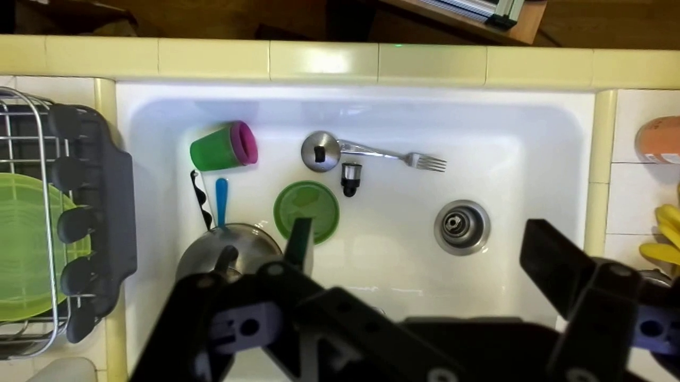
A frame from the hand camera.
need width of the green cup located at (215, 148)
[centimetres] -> Somewhere near 7.1 cm.
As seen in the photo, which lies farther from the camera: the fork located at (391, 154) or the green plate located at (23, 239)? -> The fork lies farther out.
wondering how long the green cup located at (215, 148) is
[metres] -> About 0.117 m.
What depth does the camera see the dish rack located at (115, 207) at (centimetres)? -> Around 55.3 cm.
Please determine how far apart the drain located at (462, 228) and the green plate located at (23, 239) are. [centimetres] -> Roughly 70.5 cm.
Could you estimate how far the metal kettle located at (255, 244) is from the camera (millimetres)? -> 706 mm.
